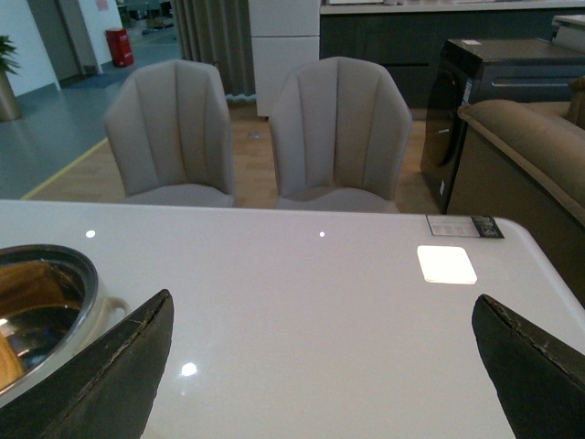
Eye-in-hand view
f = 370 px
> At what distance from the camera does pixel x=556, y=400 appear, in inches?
about 2.9 inches
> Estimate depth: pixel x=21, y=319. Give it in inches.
about 18.0 inches
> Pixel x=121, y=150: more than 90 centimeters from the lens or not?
yes
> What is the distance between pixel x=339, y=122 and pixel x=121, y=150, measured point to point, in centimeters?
about 77.8 centimeters
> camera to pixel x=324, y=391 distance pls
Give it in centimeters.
about 43.7 centimeters
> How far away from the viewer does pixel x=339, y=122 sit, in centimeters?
about 120.8 centimeters
